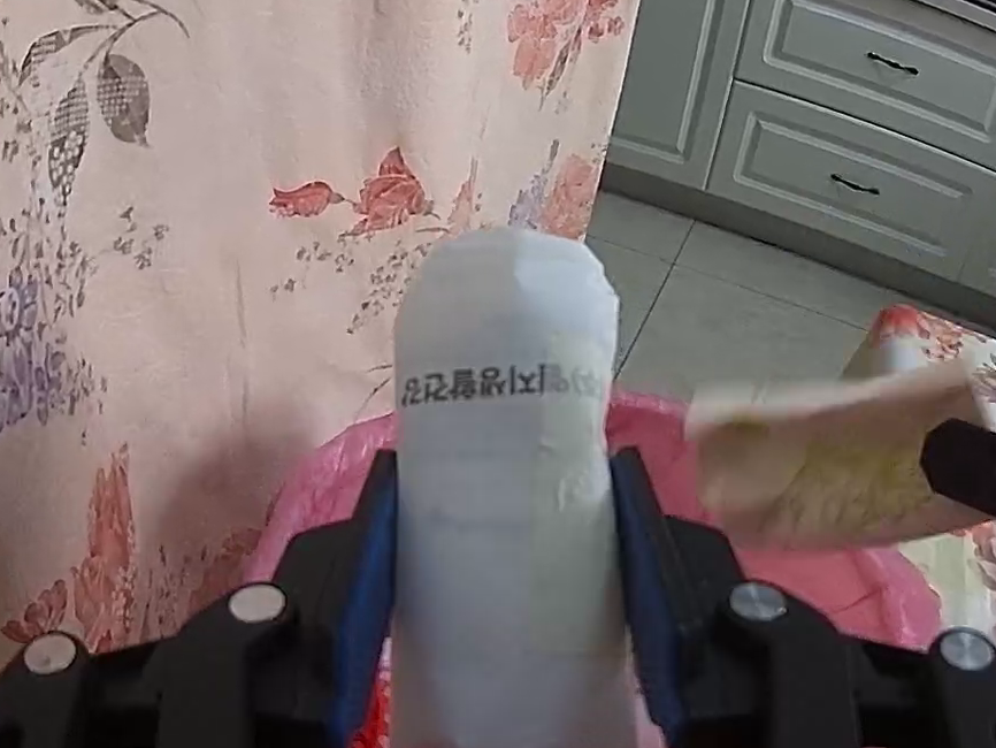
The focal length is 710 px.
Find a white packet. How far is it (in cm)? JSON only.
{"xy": [507, 527], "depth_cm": 10.3}
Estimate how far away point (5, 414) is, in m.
0.14
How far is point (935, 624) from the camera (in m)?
0.21
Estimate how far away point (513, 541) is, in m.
0.10
